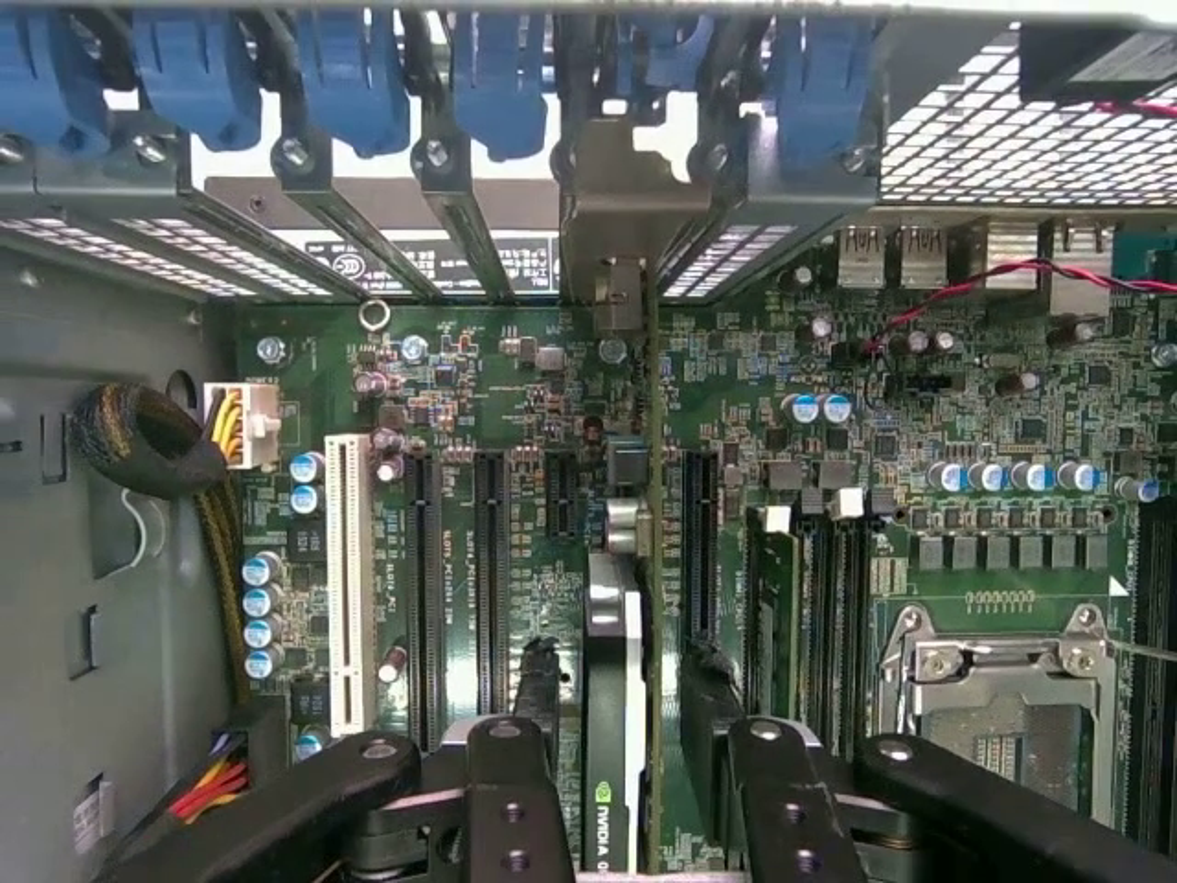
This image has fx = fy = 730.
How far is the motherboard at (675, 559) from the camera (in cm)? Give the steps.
Actual size ≈ 27.1 cm
Edges: (256, 602), (1145, 513)
Apparent size = √((1145 - 256)² + (602 - 513)²) = 893 px
Distance from the camera = focal length · actual size / apparent size = 730 · 27.1 / 893 = 22.2 cm
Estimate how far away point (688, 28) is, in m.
0.091
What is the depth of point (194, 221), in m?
0.119
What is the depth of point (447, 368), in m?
0.214
